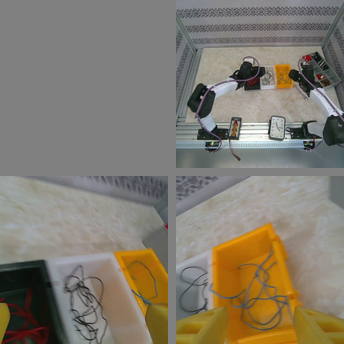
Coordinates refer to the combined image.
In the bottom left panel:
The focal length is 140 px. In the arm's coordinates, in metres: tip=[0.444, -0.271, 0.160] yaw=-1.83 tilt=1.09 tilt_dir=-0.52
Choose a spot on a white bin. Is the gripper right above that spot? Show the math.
White bin: pixel (82, 258)
Where the gripper would land: (39, 328)
Gap right in the picture: about 0.039 m
Gap up in the picture: about 0.094 m
Picture right, in the arm's axes = (cos(yaw), sin(yaw)) = (cos(-1.83), sin(-1.83)) = (-0.256, -0.967)
Picture up, in the arm's axes = (-sin(yaw), cos(yaw)) = (0.967, -0.256)
Move = gap right * picture right + gap up * picture up = 0.039 * (-0.256, -0.967) + 0.094 * (0.967, -0.256) = (0.081, -0.062) m
Goal = tip + move = (0.444, -0.271) + (0.081, -0.062) = (0.525, -0.333) m
Distance to move = sqrt(0.081^2 + (-0.062)^2) = 0.102 m
Lined up (within 0.02 m)? 0.102 >= 0.02, so no
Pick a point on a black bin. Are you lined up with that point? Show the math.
Black bin: pixel (8, 265)
Where the gripper would land: (39, 328)
Gap right in the picture: about -0.053 m
Gap up in the picture: about 0.057 m
Picture right, in the arm's axes = (cos(yaw), sin(yaw)) = (cos(-1.83), sin(-1.83)) = (-0.256, -0.967)
Picture up, in the arm's axes = (-sin(yaw), cos(yaw)) = (0.967, -0.256)
Move = gap right * picture right + gap up * picture up = -0.053 * (-0.256, -0.967) + 0.057 * (0.967, -0.256) = (0.069, 0.037) m
Goal = tip + move = (0.444, -0.271) + (0.069, 0.037) = (0.513, -0.234) m
Distance to move = sqrt(0.069^2 + 0.037^2) = 0.078 m
Lined up (within 0.02 m)? 0.078 >= 0.02, so no
